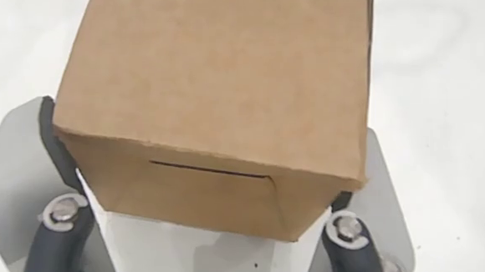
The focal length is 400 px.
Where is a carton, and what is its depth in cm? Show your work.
Pixel: (218, 75)
Opposite edges: (69, 57), (368, 104)
Apparent size = sqrt((368 - 69)^2 + (104 - 57)^2) = 303 px
True size: about 7.6 cm
Distance from the camera = focal length * true size / apparent size = 400 * 7.6 / 303 = 10.0 cm
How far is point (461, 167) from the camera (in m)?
0.176
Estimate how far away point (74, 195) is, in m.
0.087
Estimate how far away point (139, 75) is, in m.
0.099
